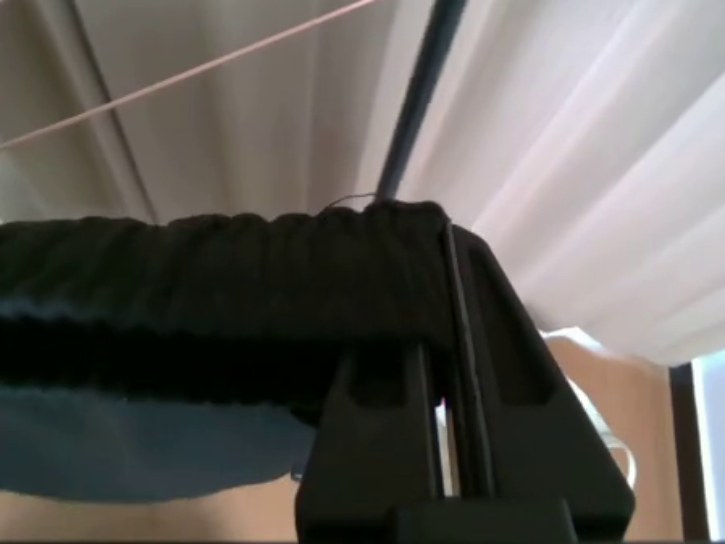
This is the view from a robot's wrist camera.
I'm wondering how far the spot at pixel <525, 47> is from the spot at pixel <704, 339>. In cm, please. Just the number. 104.0
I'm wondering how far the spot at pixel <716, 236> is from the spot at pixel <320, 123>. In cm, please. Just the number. 73.2
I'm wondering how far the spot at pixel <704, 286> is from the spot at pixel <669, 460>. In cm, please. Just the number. 57.7
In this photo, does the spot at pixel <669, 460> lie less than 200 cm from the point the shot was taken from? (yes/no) yes
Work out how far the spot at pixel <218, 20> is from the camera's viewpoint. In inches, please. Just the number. 26.1
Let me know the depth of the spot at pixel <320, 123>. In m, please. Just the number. 0.820
